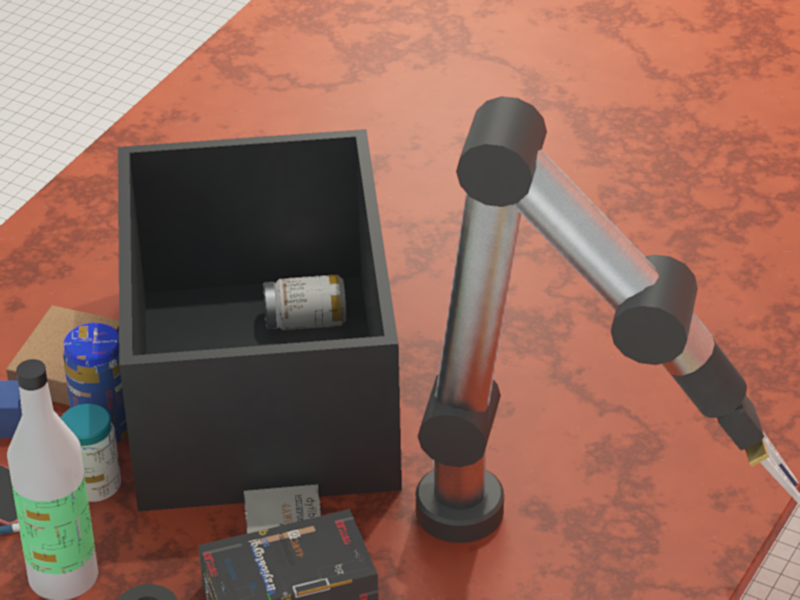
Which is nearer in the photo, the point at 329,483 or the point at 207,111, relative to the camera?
the point at 329,483

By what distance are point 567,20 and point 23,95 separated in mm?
1706

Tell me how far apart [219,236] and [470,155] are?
27.59 inches

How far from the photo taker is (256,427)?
2.591m

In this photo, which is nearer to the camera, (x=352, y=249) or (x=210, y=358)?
(x=210, y=358)

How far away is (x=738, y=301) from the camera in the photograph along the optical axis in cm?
292.0

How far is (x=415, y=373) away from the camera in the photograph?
2828 millimetres

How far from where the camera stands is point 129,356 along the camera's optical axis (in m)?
2.525

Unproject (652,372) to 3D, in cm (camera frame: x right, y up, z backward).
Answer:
(30.3, -8.7, -282.1)

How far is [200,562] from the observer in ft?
8.325

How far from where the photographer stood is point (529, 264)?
2.984 meters

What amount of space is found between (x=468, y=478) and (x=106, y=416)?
1.350ft

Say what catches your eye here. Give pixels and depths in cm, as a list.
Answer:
- bottle [50, 494]: 245.2 cm

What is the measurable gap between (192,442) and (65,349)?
19.3cm

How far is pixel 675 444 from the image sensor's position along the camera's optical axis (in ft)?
8.937

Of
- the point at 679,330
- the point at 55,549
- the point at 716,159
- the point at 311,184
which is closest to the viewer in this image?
the point at 679,330

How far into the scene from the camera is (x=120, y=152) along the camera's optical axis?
9.225 ft

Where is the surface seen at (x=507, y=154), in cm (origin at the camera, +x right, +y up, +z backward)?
(10.3, 14.0, -226.0)
